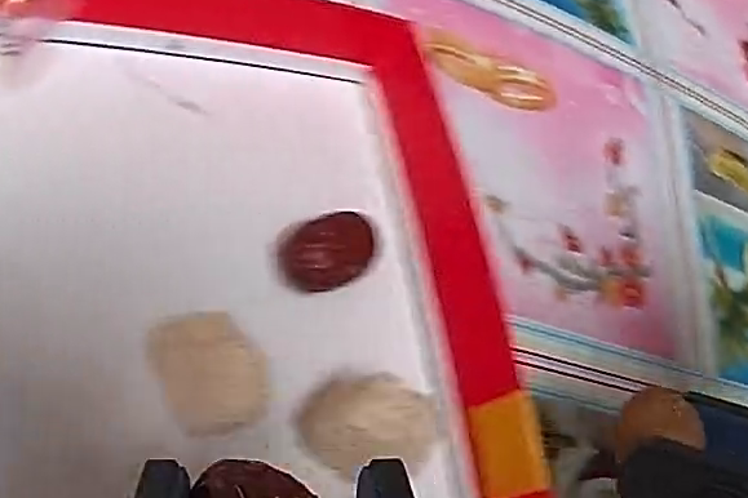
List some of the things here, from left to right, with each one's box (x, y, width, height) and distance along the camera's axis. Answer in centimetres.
- beige dried fruit piece: [146, 311, 124, 125], 16.0 cm
- beige dried fruit piece: [296, 373, 145, 103], 18.2 cm

